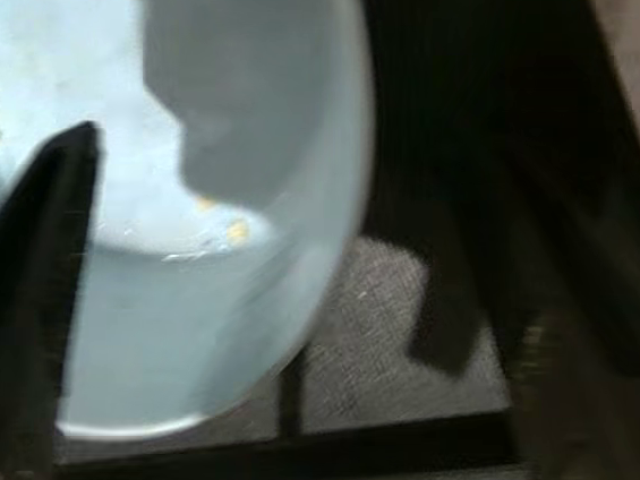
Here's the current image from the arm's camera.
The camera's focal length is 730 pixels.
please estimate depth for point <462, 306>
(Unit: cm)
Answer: 16.5
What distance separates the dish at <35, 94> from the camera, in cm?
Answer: 15.3
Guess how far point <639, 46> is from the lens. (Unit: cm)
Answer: 13.3
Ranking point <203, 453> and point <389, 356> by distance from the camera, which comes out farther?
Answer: point <203, 453>
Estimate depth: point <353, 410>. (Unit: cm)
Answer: 18.4
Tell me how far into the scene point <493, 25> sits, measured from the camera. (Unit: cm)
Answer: 14.0
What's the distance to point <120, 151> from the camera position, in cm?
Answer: 15.5
